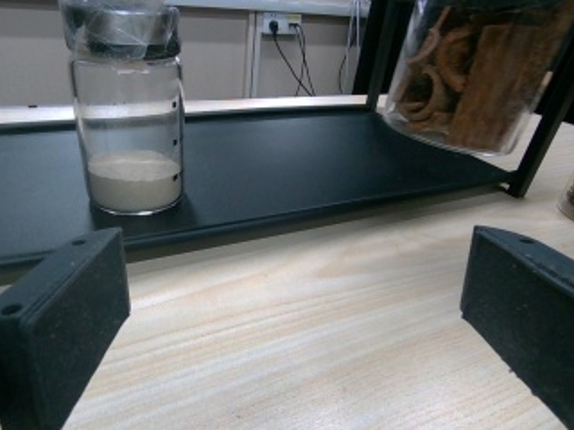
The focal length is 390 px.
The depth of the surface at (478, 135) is 7 inches.
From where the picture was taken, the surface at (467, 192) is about 12 inches away.
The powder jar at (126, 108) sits 7 inches from the camera.
